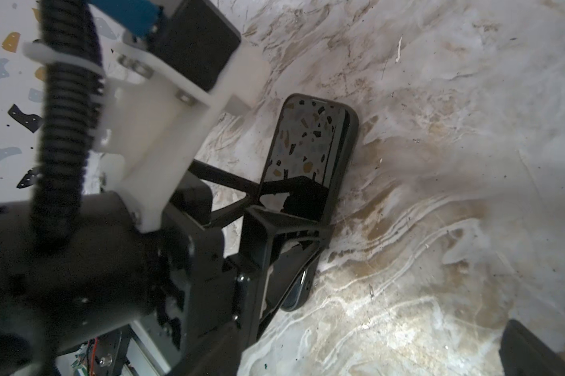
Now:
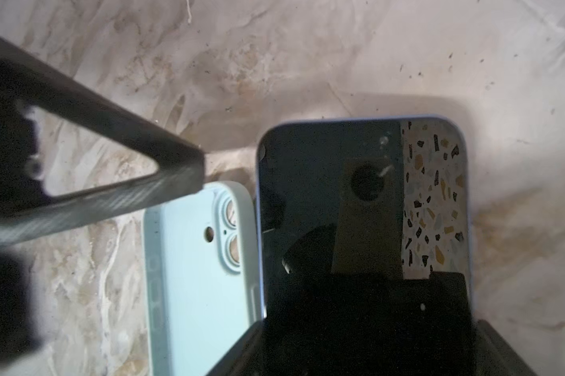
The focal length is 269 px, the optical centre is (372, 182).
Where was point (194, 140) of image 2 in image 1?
[377, 153]
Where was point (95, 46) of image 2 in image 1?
[307, 53]
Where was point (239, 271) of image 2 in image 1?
hidden
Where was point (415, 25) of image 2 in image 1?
out of view
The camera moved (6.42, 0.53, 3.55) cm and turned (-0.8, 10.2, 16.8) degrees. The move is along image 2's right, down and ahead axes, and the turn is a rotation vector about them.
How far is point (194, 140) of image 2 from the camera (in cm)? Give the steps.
Same point in image 1: (377, 153)
Lens distortion: small
Corrected for the turn = (377, 153) rotated by (0.8, -10.2, -16.8) degrees = (320, 156)
Parallax in x = 320 - 194 = 126 px
Pixels from centre = 320 - 372 = -52 px
Depth = (focal length * move right - pixels from centre * move ahead) / parallax = (269 * 6.42 - (-52) * 3.55) / 126 = (1726.98 - (-184.6)) / 126 = 1911.58 / 126 = 15.2 cm
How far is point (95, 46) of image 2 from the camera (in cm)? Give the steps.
Same point in image 1: (307, 53)
Lens distortion: small, but non-square pixels can throw off triangulation
Depth by eye ~ 18.6 cm
